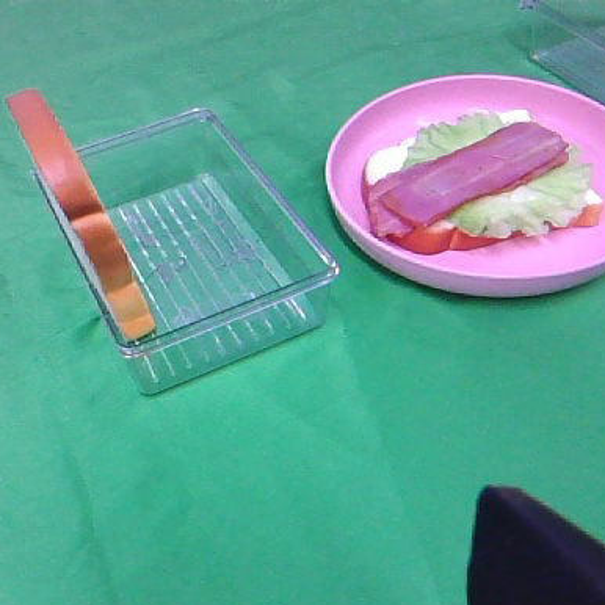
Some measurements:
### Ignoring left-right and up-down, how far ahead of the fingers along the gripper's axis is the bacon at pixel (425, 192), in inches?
15.2 inches.

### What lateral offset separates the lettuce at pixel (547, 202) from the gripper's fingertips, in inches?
Right 8.2 inches.

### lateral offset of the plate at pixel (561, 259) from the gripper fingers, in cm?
Right 21.6 centimeters.

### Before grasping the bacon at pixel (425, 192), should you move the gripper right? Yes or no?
Yes.

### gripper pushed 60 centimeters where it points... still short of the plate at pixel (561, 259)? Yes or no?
No.

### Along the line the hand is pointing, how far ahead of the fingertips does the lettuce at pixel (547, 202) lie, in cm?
38.2 centimeters.

